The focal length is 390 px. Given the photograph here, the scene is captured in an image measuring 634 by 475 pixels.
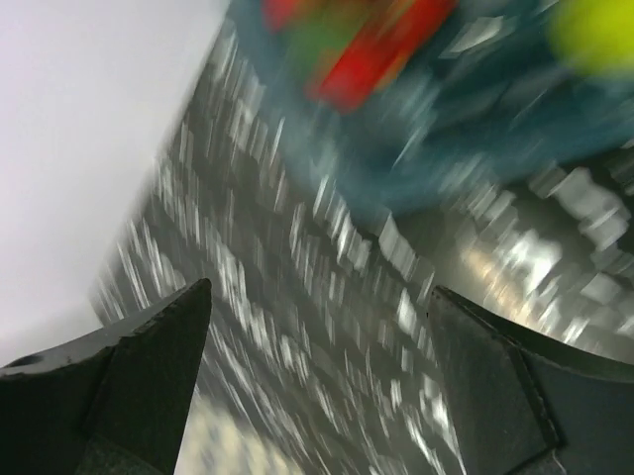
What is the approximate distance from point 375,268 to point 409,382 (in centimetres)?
12.5

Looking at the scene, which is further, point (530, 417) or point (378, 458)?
point (378, 458)

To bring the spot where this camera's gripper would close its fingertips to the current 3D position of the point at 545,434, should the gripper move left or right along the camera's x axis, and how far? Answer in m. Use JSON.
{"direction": "right", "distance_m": 0.044}

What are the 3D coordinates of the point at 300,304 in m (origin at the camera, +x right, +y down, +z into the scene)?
(-0.024, 0.073, 0.455)

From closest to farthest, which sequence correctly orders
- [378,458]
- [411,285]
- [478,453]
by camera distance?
[478,453] → [411,285] → [378,458]

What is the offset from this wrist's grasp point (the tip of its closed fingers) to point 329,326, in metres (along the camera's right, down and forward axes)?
(0.011, 0.076, 0.288)

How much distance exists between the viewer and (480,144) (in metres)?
0.284

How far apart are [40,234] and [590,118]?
59.9 cm

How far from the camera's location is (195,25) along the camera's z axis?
380 millimetres

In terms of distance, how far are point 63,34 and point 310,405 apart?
470mm

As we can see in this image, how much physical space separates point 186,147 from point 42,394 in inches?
18.61

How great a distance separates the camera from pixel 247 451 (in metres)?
0.652

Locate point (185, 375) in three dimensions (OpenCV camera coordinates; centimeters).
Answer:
(-4.3, 4.2, 12.2)

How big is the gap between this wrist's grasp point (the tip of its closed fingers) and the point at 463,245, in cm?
20.5

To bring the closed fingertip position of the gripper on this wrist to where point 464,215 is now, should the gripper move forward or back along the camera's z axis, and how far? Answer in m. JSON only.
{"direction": "forward", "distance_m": 0.159}

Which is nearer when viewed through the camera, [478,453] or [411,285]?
[478,453]

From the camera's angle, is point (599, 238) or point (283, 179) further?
point (283, 179)

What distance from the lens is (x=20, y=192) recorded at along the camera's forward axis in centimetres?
41.6

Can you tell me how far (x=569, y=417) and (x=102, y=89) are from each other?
17.24 inches

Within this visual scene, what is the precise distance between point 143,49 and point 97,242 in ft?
1.198

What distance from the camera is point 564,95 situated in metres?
0.244

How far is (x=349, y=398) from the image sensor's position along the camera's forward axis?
0.456 meters

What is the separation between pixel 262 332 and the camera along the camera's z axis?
20.38 inches

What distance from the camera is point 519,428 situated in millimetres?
81

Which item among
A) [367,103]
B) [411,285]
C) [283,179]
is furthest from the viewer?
[283,179]

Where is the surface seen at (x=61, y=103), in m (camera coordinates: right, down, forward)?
(-0.241, -0.129, 0.357)

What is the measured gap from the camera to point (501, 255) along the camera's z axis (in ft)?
0.984
